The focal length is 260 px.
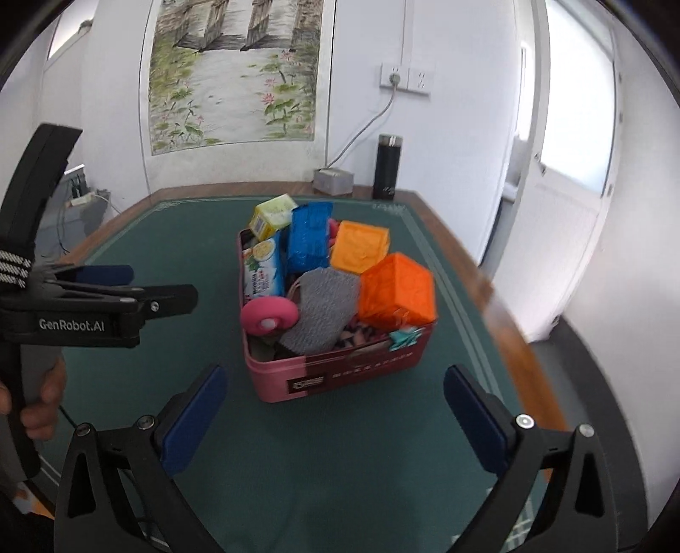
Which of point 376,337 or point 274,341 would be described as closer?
point 274,341

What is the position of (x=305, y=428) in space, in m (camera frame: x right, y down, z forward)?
(-0.025, 0.117, 0.200)

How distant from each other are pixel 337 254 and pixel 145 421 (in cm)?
24.5

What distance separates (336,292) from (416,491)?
18.3 centimetres

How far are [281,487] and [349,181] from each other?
2.421ft

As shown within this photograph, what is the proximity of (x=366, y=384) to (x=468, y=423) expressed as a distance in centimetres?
16.6

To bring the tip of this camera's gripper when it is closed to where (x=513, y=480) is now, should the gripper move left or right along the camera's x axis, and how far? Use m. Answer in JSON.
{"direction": "right", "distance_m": 0.043}

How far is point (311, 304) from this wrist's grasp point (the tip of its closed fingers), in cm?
9.0

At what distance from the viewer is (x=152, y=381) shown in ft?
0.694

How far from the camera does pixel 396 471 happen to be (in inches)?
6.69

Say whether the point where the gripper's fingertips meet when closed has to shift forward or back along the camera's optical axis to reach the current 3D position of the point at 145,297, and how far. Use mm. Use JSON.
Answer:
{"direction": "back", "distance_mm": 22}

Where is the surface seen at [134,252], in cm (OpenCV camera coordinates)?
(-40.8, -7.8, 41.5)

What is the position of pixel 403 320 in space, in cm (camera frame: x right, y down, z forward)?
(6.0, 2.6, 22.2)

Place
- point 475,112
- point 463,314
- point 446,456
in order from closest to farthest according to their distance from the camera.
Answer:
1. point 446,456
2. point 463,314
3. point 475,112

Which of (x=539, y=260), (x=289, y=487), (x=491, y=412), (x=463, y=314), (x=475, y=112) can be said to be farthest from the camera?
(x=539, y=260)

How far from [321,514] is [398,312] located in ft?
0.579

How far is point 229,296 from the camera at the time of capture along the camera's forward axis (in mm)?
332

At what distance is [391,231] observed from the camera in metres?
0.533

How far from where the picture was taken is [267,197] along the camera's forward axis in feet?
2.194

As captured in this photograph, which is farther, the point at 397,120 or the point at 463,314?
the point at 397,120

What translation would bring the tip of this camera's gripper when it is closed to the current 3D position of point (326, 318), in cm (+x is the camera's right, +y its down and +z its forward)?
(-0.8, -1.4, 8.0)

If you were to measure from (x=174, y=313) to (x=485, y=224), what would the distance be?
107.4cm

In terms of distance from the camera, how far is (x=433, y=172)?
2.624 feet

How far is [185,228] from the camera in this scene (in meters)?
0.500

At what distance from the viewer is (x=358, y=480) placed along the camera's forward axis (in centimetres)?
16.3

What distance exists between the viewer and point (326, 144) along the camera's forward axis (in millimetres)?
759
